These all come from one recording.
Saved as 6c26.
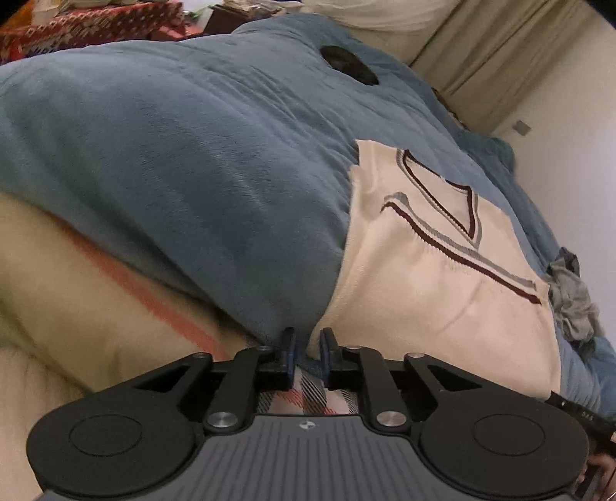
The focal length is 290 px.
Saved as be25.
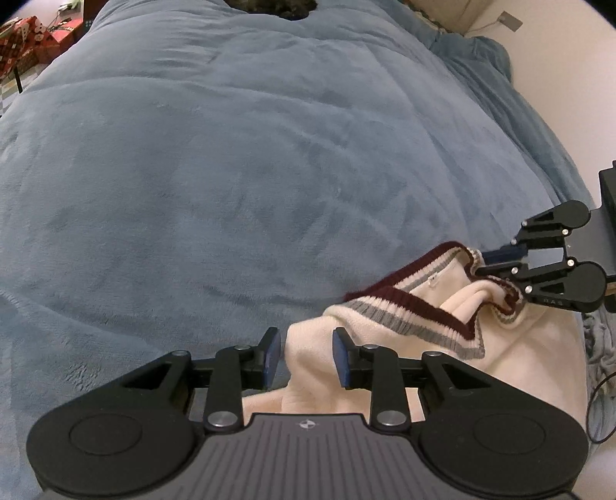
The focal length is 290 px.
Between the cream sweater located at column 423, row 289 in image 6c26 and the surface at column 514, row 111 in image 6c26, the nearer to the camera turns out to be the cream sweater located at column 423, row 289 in image 6c26.
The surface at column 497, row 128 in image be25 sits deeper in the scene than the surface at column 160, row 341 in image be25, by 27 centimetres.
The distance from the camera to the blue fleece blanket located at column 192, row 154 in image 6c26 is 12 centimetres.
